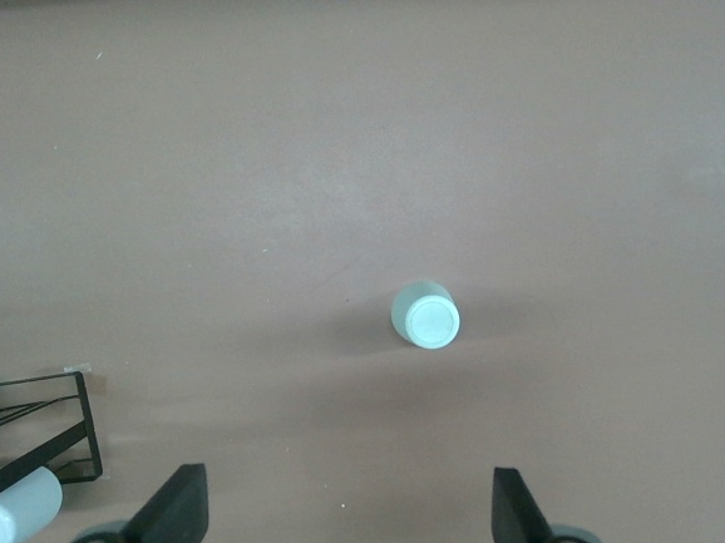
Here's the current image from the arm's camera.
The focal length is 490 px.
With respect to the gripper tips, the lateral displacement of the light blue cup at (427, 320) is 2.2 in to the right.
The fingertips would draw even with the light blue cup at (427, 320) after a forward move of 13.1 in.
